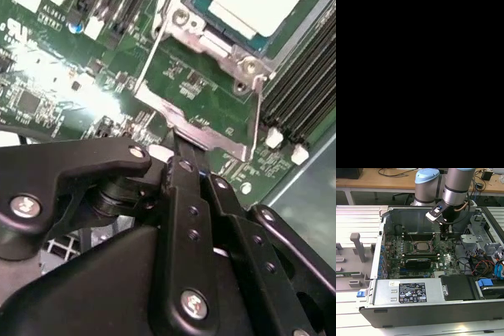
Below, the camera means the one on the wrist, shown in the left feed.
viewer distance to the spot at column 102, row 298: 6.2cm
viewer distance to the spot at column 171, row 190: 10.2cm
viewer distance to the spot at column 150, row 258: 7.8cm
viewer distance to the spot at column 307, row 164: 21.3cm
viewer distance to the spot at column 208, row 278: 7.2cm
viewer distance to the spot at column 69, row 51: 18.0cm
